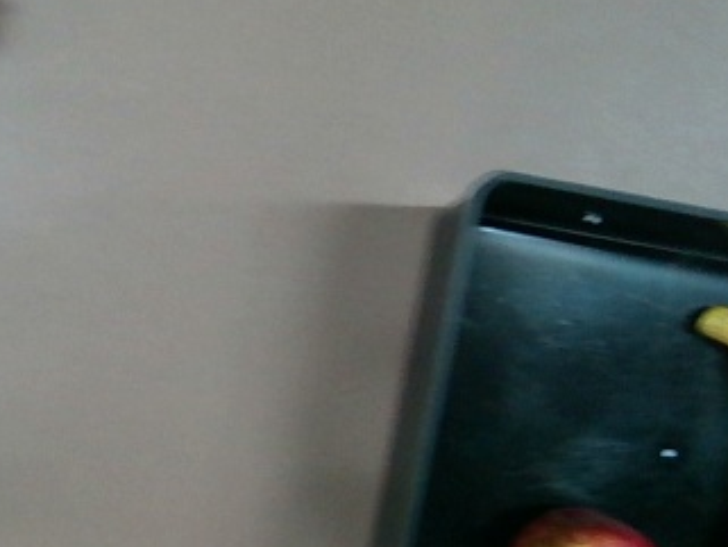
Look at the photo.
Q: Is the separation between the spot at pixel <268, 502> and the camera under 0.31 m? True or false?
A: False
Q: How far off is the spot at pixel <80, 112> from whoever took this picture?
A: Approximately 0.440 m
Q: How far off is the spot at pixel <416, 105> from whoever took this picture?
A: Approximately 0.464 m
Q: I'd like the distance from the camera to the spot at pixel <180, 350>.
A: Approximately 0.451 m
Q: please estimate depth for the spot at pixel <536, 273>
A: Approximately 0.475 m
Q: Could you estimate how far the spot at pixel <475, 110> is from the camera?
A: Approximately 0.469 m
